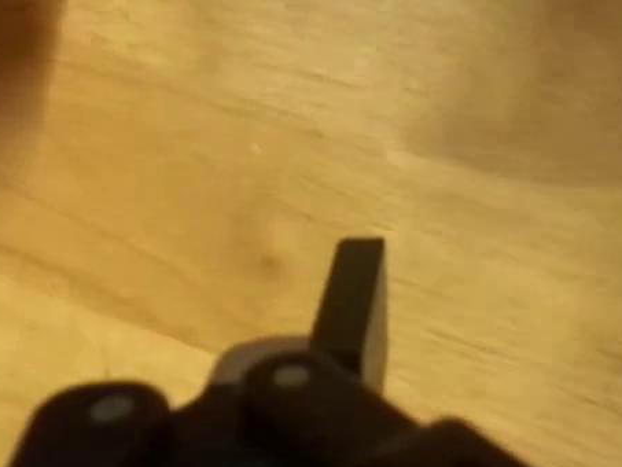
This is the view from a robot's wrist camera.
Euclidean distance the surface at (120, 227) to the surface at (198, 54) ... 6 cm
lens-to-surface at (76, 132) distance ... 26 cm
measured distance the surface at (459, 220) to the surface at (36, 242) ... 11 cm
estimated depth of the surface at (523, 106) ... 22 cm
depth of the surface at (198, 54) ... 24 cm
viewer distance to the surface at (120, 227) ... 27 cm
